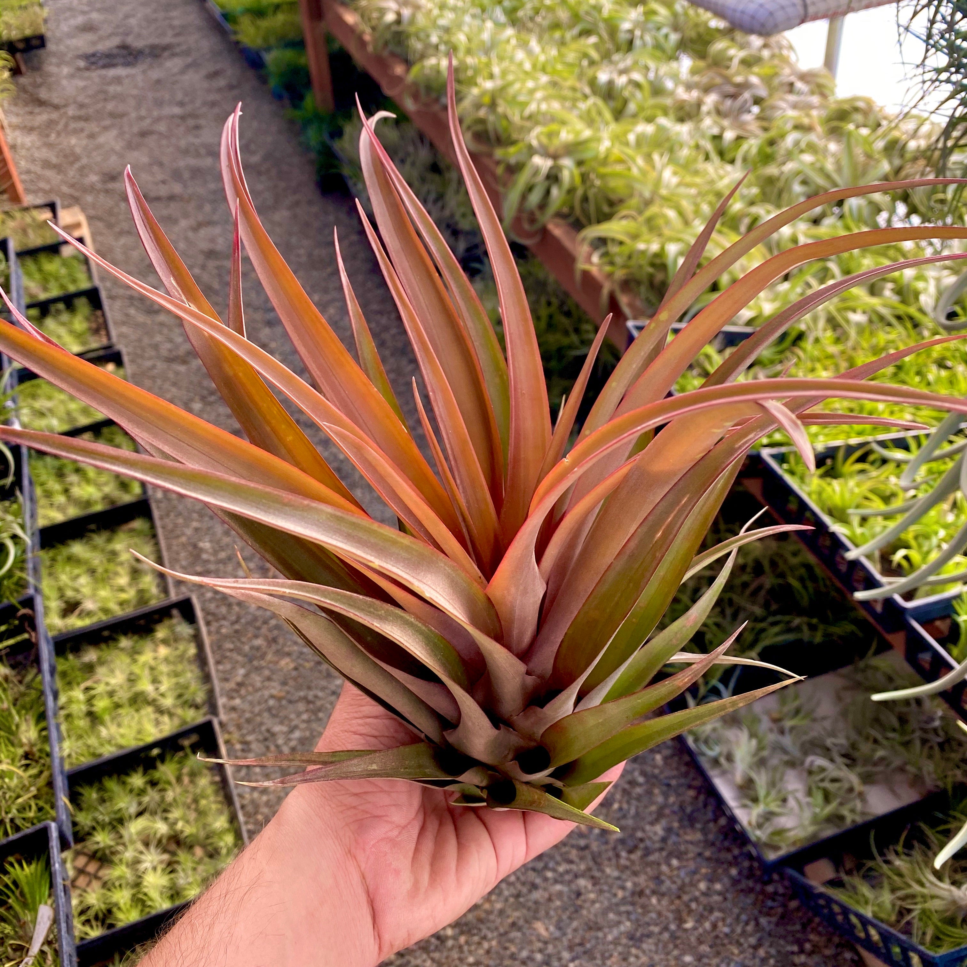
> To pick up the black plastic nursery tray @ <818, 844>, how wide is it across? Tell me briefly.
About 0.34 m.
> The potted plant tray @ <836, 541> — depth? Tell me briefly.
Around 1.73 m.
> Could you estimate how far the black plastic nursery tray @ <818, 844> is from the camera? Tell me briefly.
Estimated at 1.83 m.
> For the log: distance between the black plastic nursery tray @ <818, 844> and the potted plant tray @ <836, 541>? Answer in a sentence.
I get 0.48 m.
